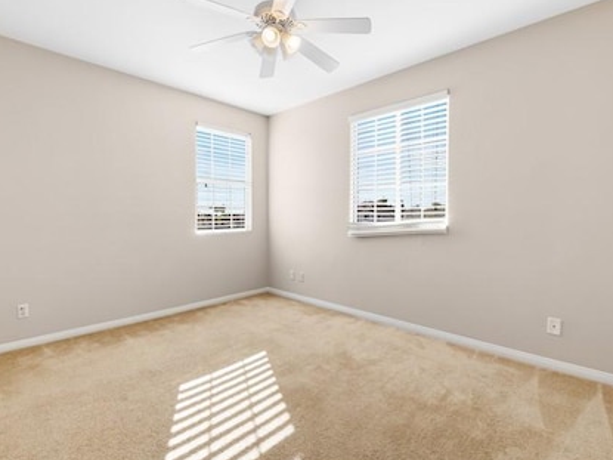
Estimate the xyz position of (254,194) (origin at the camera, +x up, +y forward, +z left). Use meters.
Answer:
(0.52, 5.06, 0.72)

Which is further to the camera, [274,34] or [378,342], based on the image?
[378,342]

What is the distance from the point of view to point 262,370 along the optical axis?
9.06ft

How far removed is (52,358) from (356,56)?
3.65m

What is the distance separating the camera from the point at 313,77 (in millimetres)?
3730

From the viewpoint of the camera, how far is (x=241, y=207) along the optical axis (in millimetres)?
4987

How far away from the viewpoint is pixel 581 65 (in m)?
2.44

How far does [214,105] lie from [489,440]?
4297mm

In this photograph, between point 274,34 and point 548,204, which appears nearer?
point 274,34

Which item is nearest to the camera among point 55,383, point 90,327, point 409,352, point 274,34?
point 274,34

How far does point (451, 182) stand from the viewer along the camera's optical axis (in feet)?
10.6

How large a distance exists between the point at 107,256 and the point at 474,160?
365cm

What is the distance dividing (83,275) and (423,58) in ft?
12.7

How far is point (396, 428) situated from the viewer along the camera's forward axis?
6.53 feet

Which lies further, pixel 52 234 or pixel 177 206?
pixel 177 206

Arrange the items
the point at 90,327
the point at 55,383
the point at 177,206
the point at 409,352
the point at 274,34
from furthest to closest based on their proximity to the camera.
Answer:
the point at 177,206 > the point at 90,327 > the point at 409,352 > the point at 55,383 > the point at 274,34

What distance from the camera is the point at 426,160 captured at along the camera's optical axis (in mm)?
3450

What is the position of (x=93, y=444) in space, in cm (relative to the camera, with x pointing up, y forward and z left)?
(-107, 189, 106)

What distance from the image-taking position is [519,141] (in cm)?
278

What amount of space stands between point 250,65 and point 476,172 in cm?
235

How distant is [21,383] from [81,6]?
8.75ft

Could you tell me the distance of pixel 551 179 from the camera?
2.63 m

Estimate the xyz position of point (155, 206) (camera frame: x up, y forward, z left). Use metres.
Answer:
(0.28, 4.05, 1.68)
